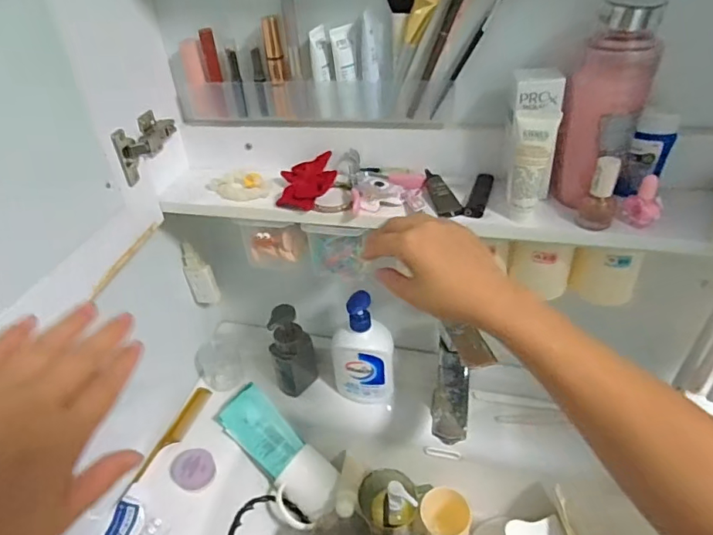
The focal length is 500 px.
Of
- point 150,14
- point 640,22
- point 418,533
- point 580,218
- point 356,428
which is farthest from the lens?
point 356,428

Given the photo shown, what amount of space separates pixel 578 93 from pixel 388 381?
44.9 cm

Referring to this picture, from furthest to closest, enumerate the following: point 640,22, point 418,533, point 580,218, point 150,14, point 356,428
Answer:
point 356,428 > point 418,533 > point 150,14 > point 580,218 > point 640,22

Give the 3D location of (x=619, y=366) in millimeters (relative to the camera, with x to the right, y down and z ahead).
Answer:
(157, 60, 315)

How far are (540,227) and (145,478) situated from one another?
583mm

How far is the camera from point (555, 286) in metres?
0.579

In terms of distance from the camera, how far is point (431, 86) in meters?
0.532

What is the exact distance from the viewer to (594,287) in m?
0.574

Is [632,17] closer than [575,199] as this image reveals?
Yes

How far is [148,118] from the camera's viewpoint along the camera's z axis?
56.0cm

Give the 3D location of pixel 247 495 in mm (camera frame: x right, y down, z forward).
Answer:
(-158, 330, 707)

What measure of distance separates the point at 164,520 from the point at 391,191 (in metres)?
0.500

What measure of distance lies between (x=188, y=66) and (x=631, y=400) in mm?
543

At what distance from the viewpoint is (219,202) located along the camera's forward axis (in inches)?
22.97

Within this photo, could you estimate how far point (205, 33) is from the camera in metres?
0.545

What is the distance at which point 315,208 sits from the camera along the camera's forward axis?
0.545 metres

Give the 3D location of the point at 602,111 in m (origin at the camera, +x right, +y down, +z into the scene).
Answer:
(0.219, -0.140, 0.468)

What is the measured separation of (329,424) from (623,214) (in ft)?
1.688

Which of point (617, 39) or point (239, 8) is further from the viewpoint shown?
point (239, 8)

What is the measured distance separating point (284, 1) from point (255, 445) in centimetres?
58.2

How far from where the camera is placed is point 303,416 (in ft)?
2.581

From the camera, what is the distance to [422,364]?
2.571 ft

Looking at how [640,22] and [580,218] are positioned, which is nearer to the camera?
[640,22]
